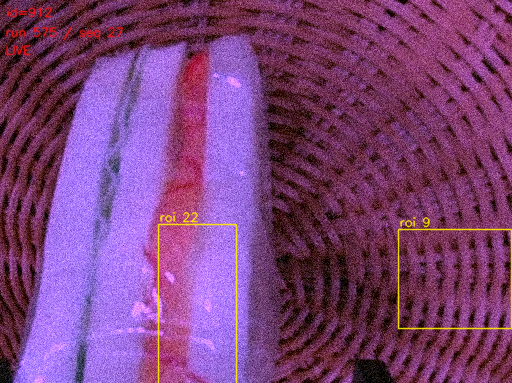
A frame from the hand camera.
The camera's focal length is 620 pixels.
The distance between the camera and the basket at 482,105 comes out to 17 cm.
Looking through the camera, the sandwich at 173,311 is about 13 cm away.
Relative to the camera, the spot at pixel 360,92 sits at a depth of 18 cm.
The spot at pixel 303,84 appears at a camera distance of 18 cm.
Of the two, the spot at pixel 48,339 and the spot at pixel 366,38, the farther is the spot at pixel 366,38.
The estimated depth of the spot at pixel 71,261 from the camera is 14 cm.
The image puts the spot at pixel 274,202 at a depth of 19 cm.
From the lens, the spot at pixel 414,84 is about 18 cm away.
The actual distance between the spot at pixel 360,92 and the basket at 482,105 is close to 3 cm.
